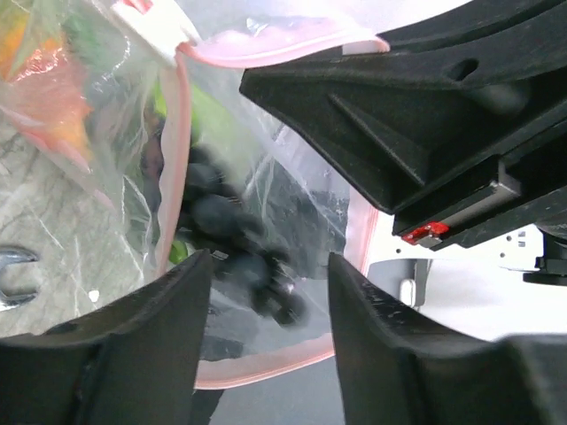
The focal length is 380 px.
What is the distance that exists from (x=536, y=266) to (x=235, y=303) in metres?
0.34

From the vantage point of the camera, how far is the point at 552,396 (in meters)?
0.03

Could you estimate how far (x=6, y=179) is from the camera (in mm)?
293

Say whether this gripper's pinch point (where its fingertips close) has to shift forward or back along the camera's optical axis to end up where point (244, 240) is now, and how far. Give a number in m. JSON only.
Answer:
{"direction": "forward", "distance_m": 0.046}

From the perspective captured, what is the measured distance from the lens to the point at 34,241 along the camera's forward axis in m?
0.31

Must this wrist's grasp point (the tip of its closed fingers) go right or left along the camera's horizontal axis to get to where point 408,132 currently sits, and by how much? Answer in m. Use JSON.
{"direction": "right", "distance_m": 0.051}

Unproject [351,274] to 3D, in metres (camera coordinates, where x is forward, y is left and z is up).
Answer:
(0.113, -0.020, -0.018)

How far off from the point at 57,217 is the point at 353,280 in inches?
11.69

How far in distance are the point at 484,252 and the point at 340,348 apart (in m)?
0.33

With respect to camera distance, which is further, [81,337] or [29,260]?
[29,260]

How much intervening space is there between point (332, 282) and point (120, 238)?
290mm

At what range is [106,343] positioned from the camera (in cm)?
6.1

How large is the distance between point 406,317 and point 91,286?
32.4 centimetres

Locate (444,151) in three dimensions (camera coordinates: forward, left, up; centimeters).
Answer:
(13.5, -5.7, 2.1)

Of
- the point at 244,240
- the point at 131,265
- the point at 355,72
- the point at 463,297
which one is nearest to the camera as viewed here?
the point at 355,72

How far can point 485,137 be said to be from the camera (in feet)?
0.39

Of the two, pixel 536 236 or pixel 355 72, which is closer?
pixel 355 72

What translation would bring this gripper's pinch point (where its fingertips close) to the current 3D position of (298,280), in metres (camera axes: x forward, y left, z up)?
(0.051, -0.013, -0.017)

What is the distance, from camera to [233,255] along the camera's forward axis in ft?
0.64

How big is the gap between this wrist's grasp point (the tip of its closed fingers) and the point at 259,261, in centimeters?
4.9

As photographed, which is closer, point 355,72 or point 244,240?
point 355,72

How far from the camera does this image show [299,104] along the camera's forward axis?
0.14 m

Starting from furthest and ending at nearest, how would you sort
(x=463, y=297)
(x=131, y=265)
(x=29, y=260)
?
(x=463, y=297) → (x=131, y=265) → (x=29, y=260)

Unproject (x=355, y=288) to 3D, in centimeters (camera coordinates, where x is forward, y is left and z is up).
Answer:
(10.2, -1.9, -2.0)

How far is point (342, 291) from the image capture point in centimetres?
10.5

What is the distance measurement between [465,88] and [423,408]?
88 mm

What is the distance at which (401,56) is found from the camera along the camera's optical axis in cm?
12.0
